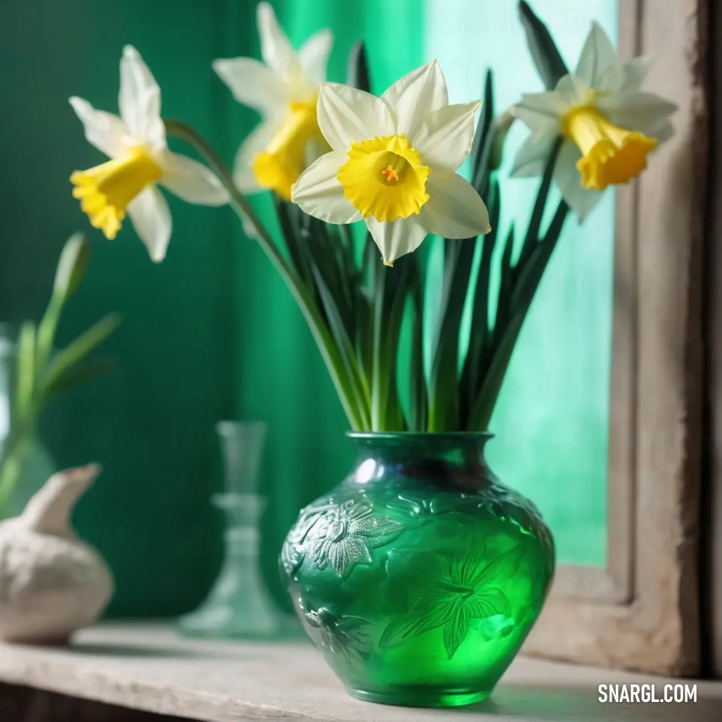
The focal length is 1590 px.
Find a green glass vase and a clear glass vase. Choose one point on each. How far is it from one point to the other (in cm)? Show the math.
Green glass vase: at (420, 571), depth ~ 69.8 cm
Clear glass vase: at (241, 553), depth ~ 97.3 cm
Difference across the image ~ 10.2 cm
Depth difference = 97.3 - 69.8 = 27.5 cm
Straight-line distance = sqrt(difference across the image**2 + depth difference**2) = sqrt(10.2**2 + 27.5**2) = 29.3 cm
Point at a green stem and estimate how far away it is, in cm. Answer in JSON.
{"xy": [281, 268], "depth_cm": 78.9}
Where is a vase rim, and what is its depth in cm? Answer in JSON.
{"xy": [421, 435], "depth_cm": 72.8}
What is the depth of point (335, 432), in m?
1.015
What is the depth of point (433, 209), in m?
0.695
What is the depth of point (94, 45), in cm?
103.9
